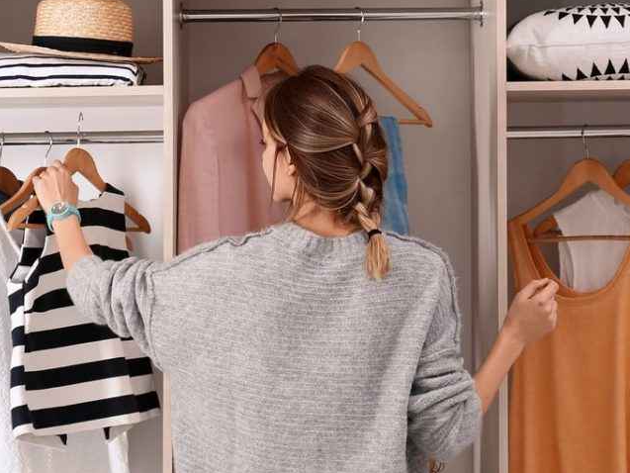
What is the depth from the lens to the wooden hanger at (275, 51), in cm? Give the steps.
Opposite edges: (277, 8), (289, 74)
Actual size across the view: about 14.8 cm
Apparent size = sqrt((289 - 277)^2 + (74 - 8)^2) = 67 px
Focal length: about 1130 px
Distance = focal length * actual size / apparent size = 1130 * 14.8 / 67 = 249.6 cm
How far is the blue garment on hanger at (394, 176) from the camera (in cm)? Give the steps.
Opposite edges: (392, 116), (396, 233)
Actual size across the view: about 25.4 cm
Apparent size = sqrt((396 - 392)^2 + (233 - 116)^2) = 117 px
Distance = focal length * actual size / apparent size = 1130 * 25.4 / 117 = 245.3 cm
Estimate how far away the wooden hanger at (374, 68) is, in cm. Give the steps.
Opposite edges: (360, 16), (432, 127)
Actual size across the view: about 29.1 cm
Apparent size = sqrt((432 - 360)^2 + (127 - 16)^2) = 132 px
Distance = focal length * actual size / apparent size = 1130 * 29.1 / 132 = 249.1 cm
